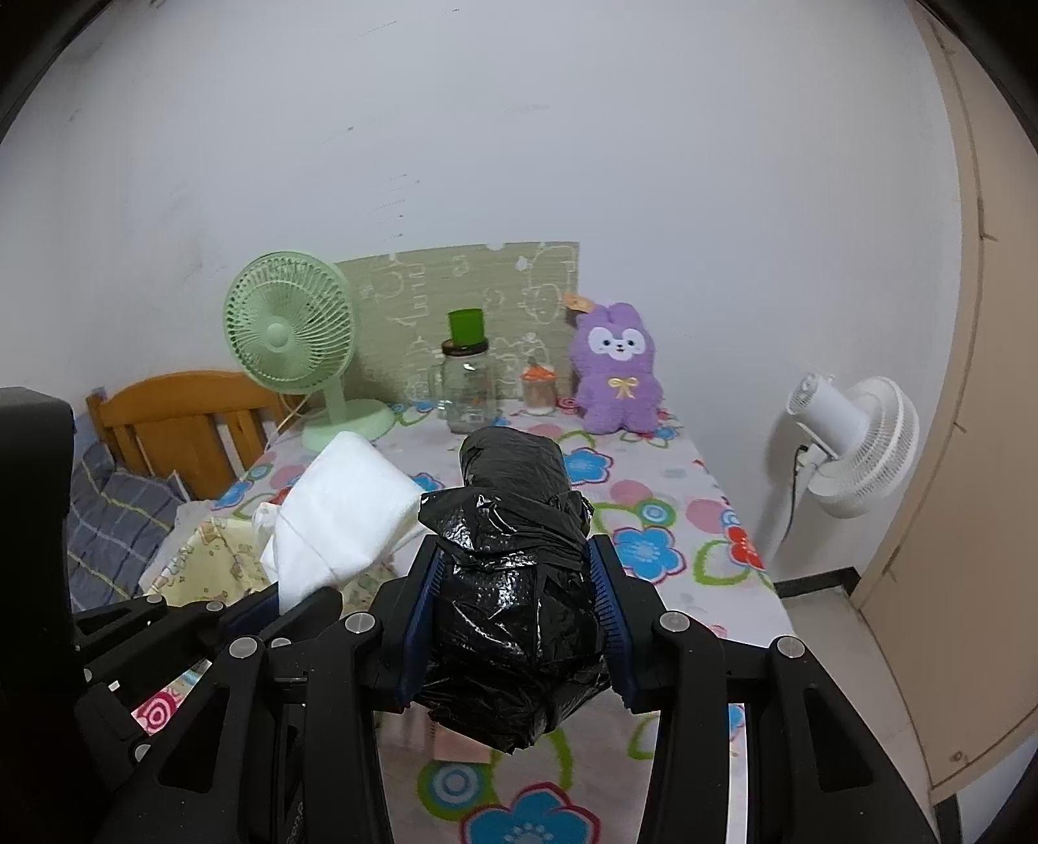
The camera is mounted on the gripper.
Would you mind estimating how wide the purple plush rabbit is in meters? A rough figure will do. 0.12
